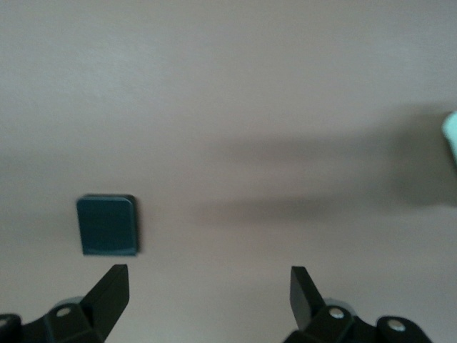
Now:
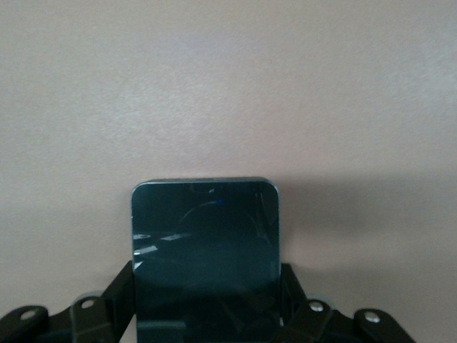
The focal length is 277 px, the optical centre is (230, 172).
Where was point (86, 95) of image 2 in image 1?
[56, 157]
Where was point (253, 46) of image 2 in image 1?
[127, 142]
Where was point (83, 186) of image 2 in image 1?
[58, 194]
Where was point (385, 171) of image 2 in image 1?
[182, 194]
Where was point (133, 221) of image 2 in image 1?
[79, 211]
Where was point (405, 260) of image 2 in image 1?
[190, 228]
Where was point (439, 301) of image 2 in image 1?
[204, 244]
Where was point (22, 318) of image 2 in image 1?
on the gripper
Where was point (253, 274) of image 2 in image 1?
[126, 231]
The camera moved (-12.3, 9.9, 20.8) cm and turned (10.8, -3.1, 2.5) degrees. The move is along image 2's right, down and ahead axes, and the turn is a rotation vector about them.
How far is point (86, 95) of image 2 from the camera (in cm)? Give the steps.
In image 1: (56, 157)
Lens distortion: small
With the camera's turn undone = (56, 157) rotated by (-10.8, 3.1, -2.5) degrees = (75, 216)
Shift in y = 216 - 95 = 121 px
Pixels from centre = 216 - 172 = 44 px
Depth = (focal length * move down - pixels from centre * move ahead) / shift = (277 * 9.9 - 44 * 20.8) / 121 = (2742.3 - 915.2) / 121 = 1827.1 / 121 = 15.1 cm
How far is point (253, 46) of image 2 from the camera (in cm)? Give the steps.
In image 1: (127, 142)
Lens distortion: small
With the camera's turn undone = (127, 142) rotated by (-10.8, 3.1, -2.5) degrees = (144, 199)
Shift in y = 199 - 46 = 153 px
Pixels from centre = 199 - 172 = 27 px
Depth = (focal length * move down - pixels from centre * move ahead) / shift = (277 * 9.9 - 27 * 20.8) / 153 = (2742.3 - 561.6) / 153 = 2180.7 / 153 = 14.3 cm
